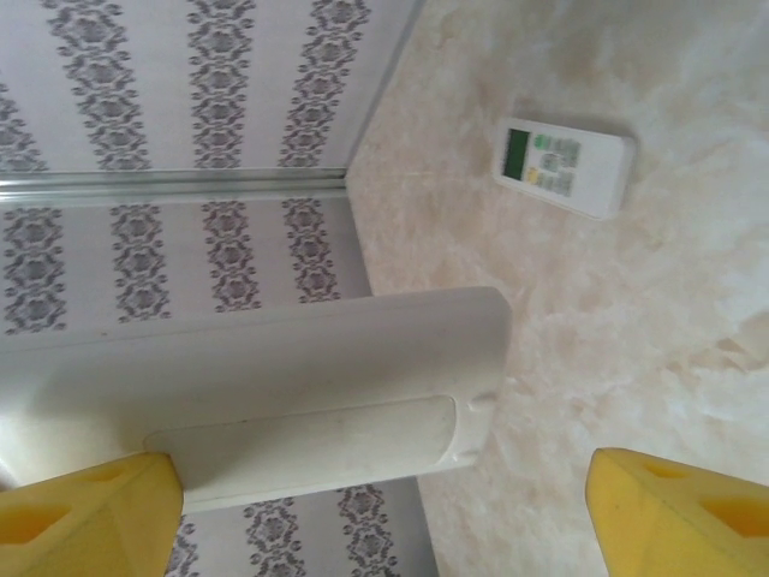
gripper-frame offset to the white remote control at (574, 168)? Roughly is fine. right by 132 mm, up by 9 mm, forward by 261 mm
